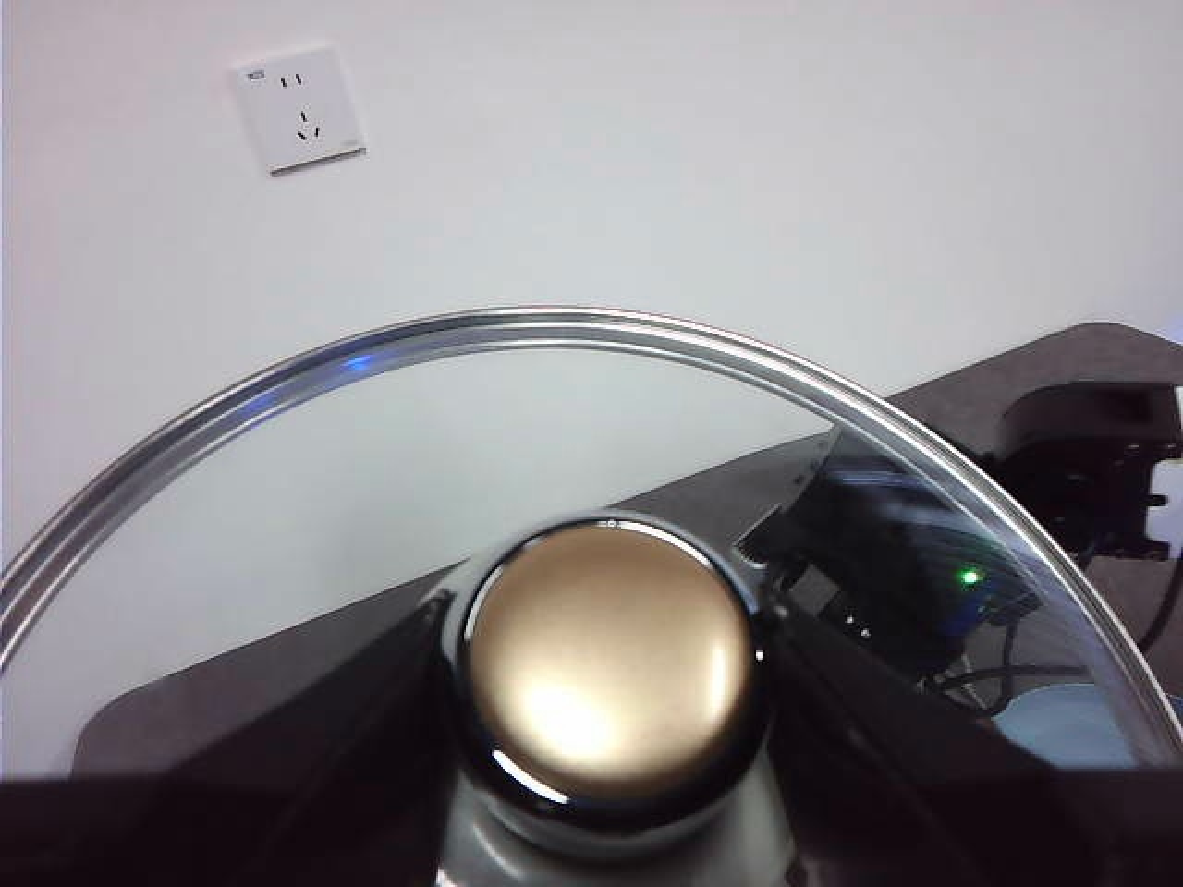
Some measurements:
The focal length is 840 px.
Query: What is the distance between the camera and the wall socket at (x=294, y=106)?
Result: 28.1 inches
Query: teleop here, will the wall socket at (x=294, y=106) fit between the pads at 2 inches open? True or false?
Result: False
